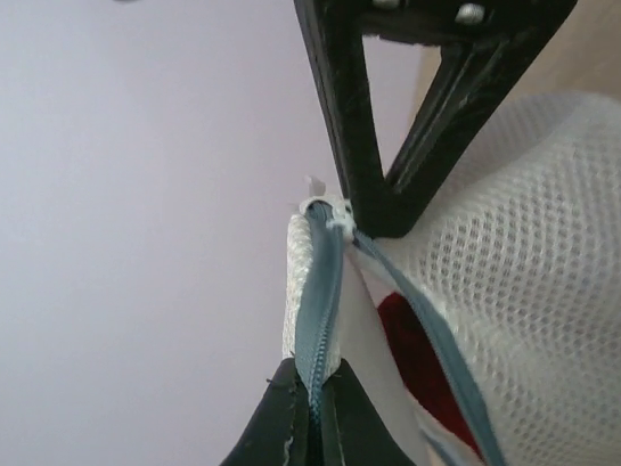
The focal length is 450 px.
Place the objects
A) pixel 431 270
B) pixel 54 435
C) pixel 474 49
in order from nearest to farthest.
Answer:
1. pixel 474 49
2. pixel 431 270
3. pixel 54 435

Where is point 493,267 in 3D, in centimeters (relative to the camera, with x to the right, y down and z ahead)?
(5.8, 1.1, 14.0)

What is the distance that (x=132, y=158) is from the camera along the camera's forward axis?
550mm

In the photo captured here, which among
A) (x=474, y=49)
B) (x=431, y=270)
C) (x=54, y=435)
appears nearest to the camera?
(x=474, y=49)

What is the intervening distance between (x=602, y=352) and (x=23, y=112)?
589 mm

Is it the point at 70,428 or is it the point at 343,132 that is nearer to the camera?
the point at 343,132

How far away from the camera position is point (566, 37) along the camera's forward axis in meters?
0.414

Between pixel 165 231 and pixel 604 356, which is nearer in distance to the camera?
pixel 604 356

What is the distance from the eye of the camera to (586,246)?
5.60 inches

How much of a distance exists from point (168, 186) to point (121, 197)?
0.057 meters

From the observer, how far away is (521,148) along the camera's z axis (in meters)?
0.150

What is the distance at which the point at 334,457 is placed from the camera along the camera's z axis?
0.190 feet

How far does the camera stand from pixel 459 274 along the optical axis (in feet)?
0.456

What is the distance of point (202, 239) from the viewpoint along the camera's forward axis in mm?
575

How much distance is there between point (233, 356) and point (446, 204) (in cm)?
49.1

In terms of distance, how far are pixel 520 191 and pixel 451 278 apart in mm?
37

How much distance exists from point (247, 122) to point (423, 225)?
49.9cm

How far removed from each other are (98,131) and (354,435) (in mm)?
565

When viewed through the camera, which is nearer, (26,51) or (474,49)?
(474,49)

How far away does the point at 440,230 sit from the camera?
141 mm

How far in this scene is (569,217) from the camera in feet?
0.468

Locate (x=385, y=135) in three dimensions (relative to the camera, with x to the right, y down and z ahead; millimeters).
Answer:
(115, -150, 679)

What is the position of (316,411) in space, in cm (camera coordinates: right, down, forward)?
(0.1, 3.0, 7.5)
